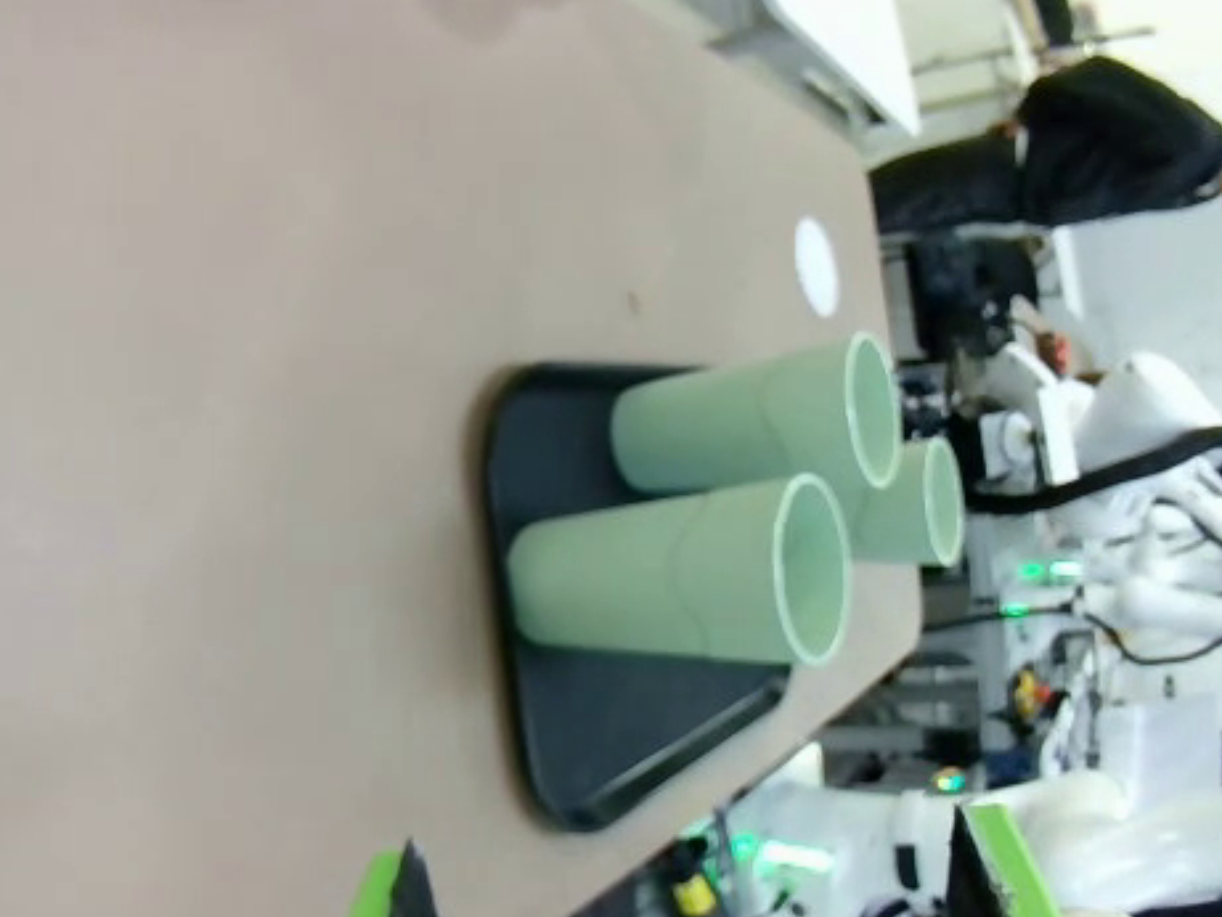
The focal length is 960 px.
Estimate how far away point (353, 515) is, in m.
0.462
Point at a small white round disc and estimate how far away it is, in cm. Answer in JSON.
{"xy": [817, 279], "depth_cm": 96.7}
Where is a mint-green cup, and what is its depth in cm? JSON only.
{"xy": [727, 573], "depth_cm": 41.3}
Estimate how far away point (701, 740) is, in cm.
65.8
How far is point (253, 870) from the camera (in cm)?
37.1
